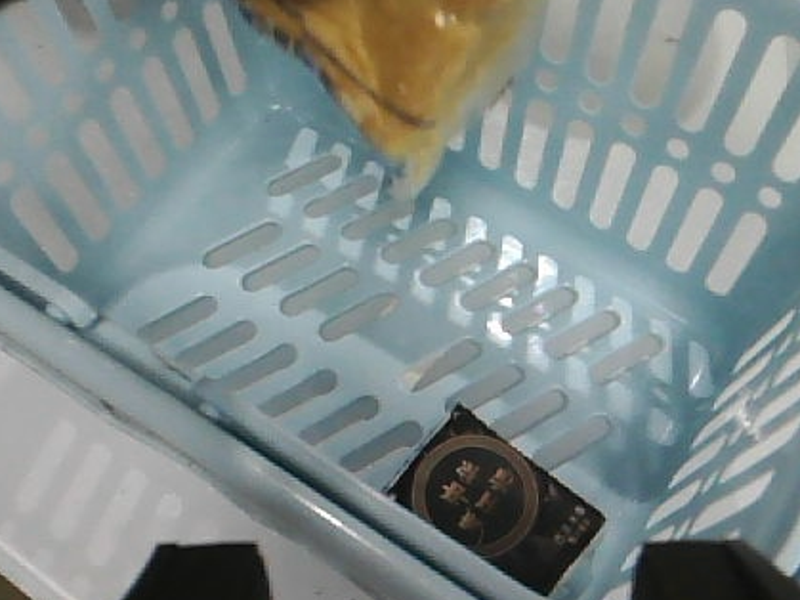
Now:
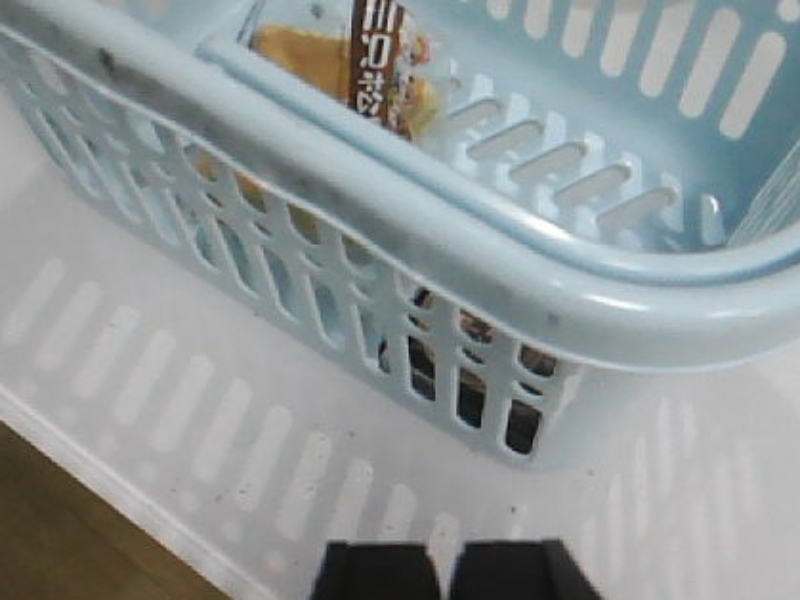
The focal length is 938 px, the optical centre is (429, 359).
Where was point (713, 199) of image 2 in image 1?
[701, 348]
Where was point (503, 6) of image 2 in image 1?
[494, 158]
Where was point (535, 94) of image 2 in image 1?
[527, 236]
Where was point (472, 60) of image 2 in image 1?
[466, 201]
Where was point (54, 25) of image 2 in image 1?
[58, 371]
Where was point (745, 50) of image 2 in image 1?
[727, 225]
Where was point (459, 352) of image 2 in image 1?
hidden
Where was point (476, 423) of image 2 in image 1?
out of view
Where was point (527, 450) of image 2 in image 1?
out of view
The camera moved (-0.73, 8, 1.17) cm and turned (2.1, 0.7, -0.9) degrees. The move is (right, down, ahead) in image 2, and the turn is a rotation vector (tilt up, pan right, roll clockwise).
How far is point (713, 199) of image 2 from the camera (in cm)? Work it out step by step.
Match in image 1: (701, 348)
Lens distortion: small
Corrected for the turn = (701, 348) rotated by (-2.1, -0.7, 0.9) degrees = (689, 387)
Shift in y = 387 − 199 = 188 px
Pixels from centre = 387 − 359 = 28 px
Depth = (focal length × move down − pixels from centre × move ahead) / shift = (938 × 8 − 28 × 1.17) / 188 = (7504 − 32.76) / 188 = 7471.24 / 188 = 39.7 cm
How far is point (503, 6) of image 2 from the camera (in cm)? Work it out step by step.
Match in image 1: (494, 158)
Lens distortion: small
Corrected for the turn = (494, 158) rotated by (-2.1, -0.7, 0.9) degrees = (485, 195)
Shift in y = 195 − 6 = 189 px
Pixels from centre = 195 − 359 = -164 px
Depth = (focal length × move down − pixels from centre × move ahead) / shift = (938 × 8 − (-164) × 1.17) / 189 = (7504 − (-191.88)) / 189 = 7695.88 / 189 = 40.7 cm
